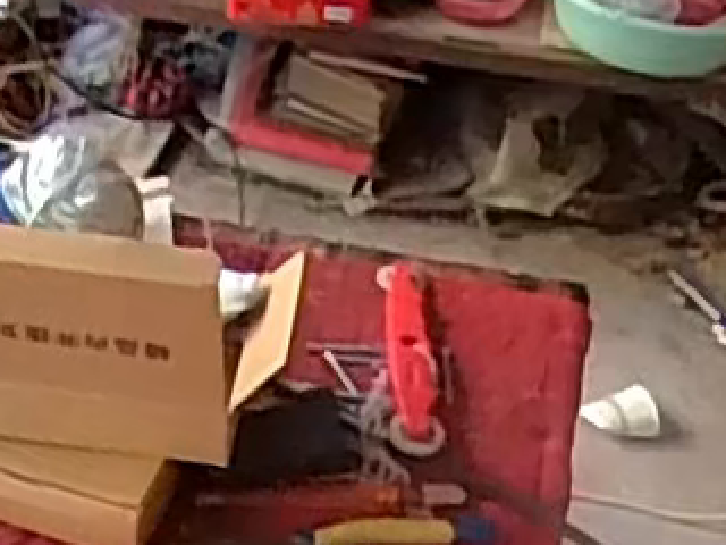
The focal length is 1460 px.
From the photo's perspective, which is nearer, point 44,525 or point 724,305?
point 44,525

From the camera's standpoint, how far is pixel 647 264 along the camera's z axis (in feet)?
8.742

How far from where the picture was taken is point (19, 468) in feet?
2.730

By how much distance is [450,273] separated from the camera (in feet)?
3.552

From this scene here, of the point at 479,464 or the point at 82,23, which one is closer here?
the point at 479,464

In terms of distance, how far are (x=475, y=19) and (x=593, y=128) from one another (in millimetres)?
448

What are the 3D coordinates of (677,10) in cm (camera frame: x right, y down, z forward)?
(50.9, -42.7, 240.6)

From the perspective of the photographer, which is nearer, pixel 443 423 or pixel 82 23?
pixel 443 423

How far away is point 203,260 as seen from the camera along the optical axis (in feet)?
2.431

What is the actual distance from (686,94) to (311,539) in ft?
6.135

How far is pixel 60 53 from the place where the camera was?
9.362ft

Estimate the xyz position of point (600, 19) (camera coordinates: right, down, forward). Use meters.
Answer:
(0.388, -0.416, 2.424)

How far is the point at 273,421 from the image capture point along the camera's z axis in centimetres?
89.4

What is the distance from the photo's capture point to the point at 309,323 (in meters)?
1.035

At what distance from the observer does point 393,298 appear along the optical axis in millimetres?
1036

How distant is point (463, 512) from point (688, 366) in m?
1.582

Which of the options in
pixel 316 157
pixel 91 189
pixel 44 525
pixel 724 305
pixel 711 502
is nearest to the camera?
pixel 44 525

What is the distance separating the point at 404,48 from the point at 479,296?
1611 millimetres

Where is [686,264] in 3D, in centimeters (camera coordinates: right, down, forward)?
(57.7, -1.5, 266.8)

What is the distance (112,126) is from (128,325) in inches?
85.26

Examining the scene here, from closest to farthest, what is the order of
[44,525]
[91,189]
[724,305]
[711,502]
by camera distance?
1. [44,525]
2. [91,189]
3. [711,502]
4. [724,305]

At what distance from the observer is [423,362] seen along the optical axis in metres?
0.964

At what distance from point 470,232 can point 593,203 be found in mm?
236
